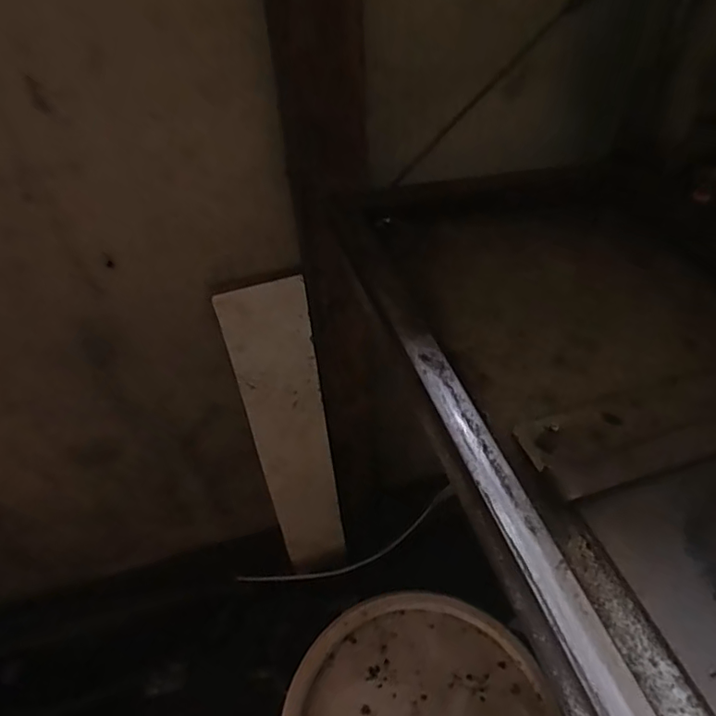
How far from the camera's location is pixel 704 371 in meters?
0.302

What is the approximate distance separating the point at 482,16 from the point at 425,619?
1.829 feet

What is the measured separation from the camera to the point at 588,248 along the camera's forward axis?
37.2 cm

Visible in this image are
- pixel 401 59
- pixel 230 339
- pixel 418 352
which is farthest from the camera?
pixel 230 339

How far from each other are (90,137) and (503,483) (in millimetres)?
356

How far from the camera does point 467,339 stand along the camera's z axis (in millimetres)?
306

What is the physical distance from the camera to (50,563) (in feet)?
2.422

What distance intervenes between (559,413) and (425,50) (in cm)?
30.4

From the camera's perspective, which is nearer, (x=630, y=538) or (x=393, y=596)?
(x=630, y=538)

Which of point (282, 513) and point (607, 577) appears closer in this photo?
point (607, 577)

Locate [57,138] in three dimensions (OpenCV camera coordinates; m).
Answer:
(-0.209, -0.153, 0.387)

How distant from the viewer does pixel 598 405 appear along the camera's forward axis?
283 millimetres

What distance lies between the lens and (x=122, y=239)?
454mm

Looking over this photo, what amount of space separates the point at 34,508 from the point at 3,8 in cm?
53.1

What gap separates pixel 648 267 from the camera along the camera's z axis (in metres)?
0.359

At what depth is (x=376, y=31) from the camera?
0.397 m

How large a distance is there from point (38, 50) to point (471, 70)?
31.0 cm

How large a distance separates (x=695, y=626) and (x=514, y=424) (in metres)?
0.106

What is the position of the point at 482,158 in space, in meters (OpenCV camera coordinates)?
(0.113, -0.181, 0.507)

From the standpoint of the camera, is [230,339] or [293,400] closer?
[230,339]

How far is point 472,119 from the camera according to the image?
489mm

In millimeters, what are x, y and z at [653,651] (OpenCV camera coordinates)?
(111, 110, 209)

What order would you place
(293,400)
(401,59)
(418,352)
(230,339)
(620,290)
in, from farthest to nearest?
(293,400), (230,339), (401,59), (620,290), (418,352)
